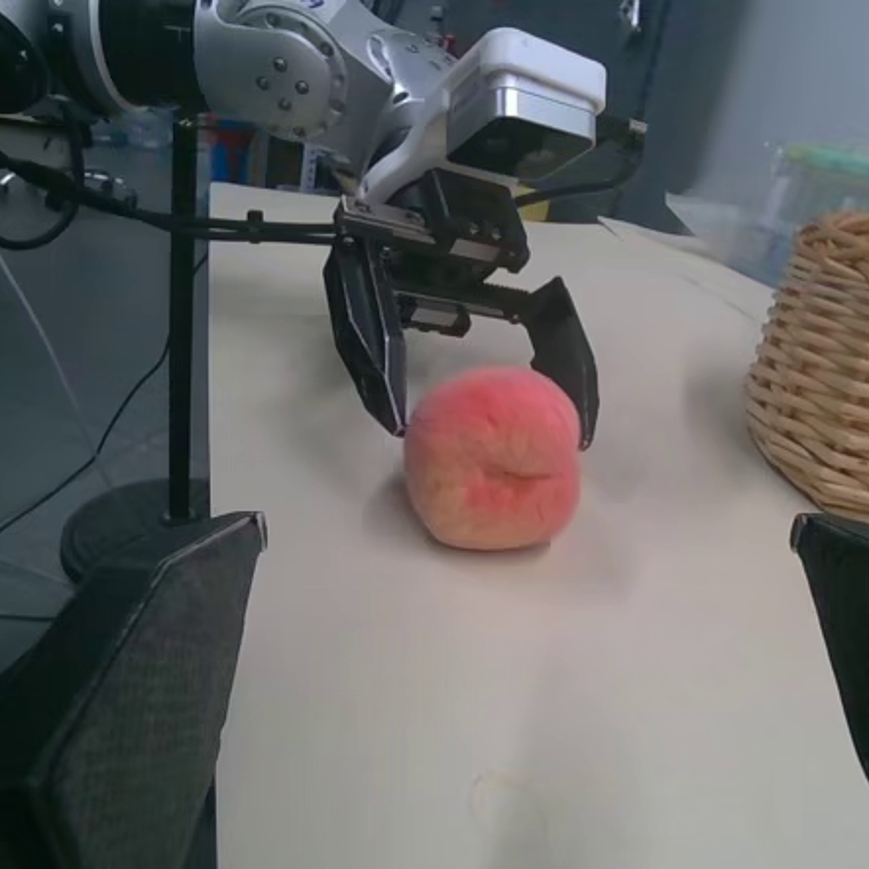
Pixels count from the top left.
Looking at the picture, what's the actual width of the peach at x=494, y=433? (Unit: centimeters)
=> 5 cm
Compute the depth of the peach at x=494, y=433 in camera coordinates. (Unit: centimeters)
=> 24 cm
